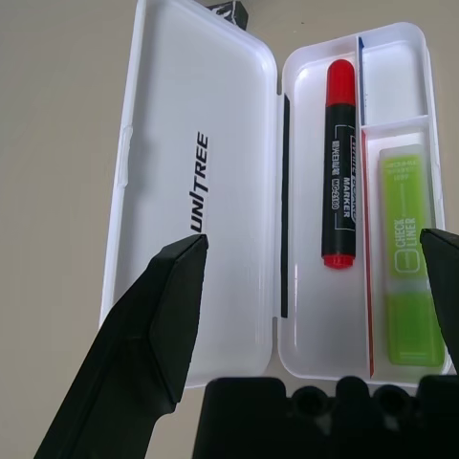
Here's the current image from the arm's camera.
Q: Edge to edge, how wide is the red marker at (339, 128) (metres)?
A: 0.017 metres
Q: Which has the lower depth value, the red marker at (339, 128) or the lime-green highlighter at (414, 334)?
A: the lime-green highlighter
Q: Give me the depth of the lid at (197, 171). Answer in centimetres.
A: 19.5 centimetres
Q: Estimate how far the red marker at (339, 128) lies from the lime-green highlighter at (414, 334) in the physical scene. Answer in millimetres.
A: 116 millimetres
